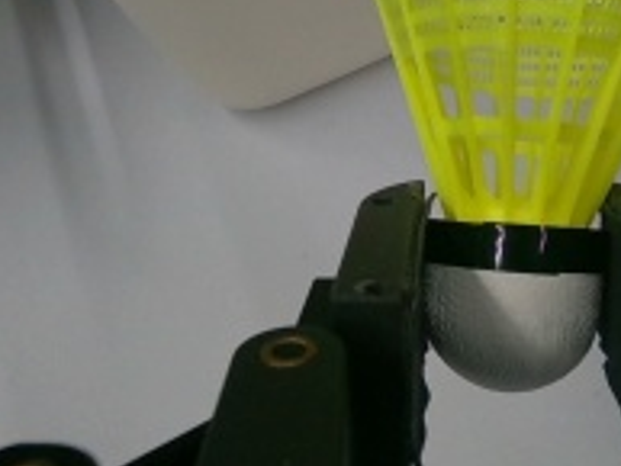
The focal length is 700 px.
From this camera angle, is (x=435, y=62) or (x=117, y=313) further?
(x=117, y=313)

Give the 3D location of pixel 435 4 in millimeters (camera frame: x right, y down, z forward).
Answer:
(15, -27, 80)

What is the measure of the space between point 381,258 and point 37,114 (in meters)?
0.296

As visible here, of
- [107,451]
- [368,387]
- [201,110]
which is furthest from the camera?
[201,110]

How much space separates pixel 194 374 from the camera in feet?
0.900

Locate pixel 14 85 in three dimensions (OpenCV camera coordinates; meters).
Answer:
(-0.134, -0.069, 0.350)

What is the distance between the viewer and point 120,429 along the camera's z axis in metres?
0.275

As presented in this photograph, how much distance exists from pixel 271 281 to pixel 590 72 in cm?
21.0

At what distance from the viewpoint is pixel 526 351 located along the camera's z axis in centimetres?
8.4

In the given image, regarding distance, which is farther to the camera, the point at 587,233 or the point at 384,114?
the point at 384,114

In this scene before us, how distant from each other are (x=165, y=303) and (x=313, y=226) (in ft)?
0.210

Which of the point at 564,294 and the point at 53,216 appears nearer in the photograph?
the point at 564,294

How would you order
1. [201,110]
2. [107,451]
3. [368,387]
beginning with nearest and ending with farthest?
[368,387]
[107,451]
[201,110]

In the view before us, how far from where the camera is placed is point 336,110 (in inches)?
11.75

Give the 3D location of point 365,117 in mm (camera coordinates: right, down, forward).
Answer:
(24, -49, 293)

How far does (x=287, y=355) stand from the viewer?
7.1 cm

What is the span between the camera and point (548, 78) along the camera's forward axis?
0.078 meters

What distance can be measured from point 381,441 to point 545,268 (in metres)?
0.028

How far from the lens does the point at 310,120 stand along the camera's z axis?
11.81 inches

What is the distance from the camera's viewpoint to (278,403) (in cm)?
6.3

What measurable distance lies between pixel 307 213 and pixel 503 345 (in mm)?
204

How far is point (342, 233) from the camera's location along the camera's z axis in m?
0.278
